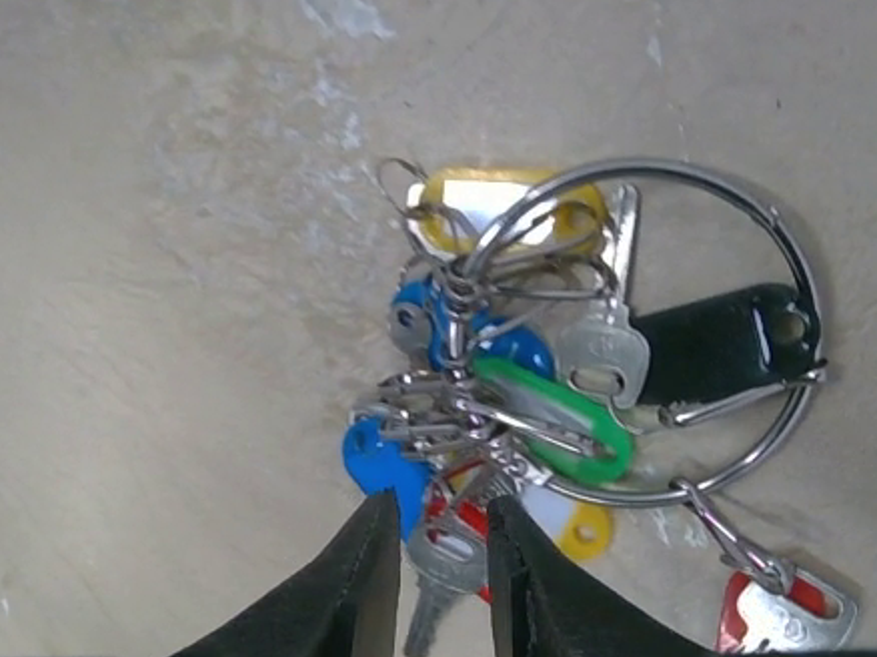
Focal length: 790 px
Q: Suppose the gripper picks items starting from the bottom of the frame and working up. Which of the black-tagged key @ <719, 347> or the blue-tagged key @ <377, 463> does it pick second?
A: The black-tagged key.
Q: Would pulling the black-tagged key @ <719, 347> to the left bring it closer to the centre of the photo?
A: Yes.
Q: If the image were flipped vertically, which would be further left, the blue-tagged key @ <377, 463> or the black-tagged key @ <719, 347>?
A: The blue-tagged key.
